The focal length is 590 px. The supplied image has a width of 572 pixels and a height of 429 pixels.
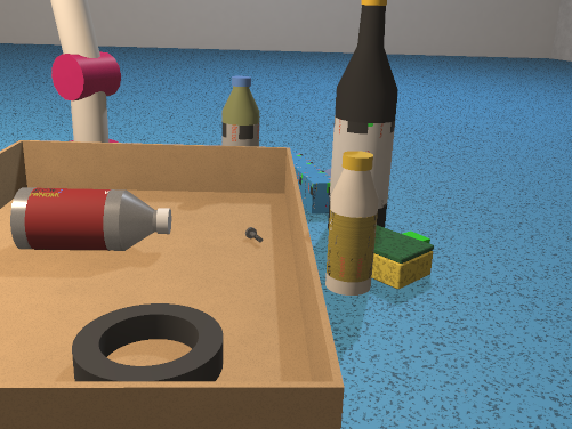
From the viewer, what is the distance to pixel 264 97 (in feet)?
6.24

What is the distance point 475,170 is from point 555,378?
0.68 meters

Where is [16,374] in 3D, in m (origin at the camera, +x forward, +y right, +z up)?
(0.454, -0.205, -0.122)

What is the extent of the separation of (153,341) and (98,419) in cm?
17.2

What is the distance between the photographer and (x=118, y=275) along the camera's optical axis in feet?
2.04

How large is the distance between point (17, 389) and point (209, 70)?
2.44 meters

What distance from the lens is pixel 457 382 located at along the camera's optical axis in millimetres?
468

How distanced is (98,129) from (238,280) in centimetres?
52.5

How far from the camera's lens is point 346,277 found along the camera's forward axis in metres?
0.60

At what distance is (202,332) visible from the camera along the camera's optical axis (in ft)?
1.56

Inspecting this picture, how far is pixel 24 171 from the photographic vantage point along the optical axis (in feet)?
2.90

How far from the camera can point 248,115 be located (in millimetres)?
903

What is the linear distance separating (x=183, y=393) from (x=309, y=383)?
2.79 inches

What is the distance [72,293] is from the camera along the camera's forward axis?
581 mm

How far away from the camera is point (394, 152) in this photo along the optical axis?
4.032 feet

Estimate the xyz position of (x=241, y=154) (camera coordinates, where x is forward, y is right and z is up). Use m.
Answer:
(0.893, -0.067, 0.091)

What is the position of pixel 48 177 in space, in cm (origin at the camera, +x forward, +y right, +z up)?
(89.2, -35.7, 5.6)
